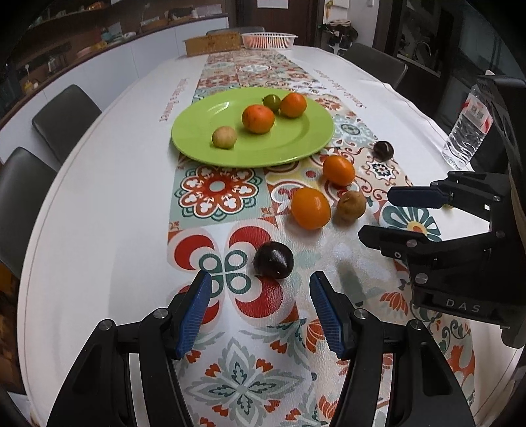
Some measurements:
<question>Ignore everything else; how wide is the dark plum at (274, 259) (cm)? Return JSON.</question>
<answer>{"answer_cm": 2.8}</answer>
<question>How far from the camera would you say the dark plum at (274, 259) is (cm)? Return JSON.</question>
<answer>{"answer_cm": 13.7}</answer>
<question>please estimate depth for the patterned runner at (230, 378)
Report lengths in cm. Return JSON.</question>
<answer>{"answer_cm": 11.1}</answer>
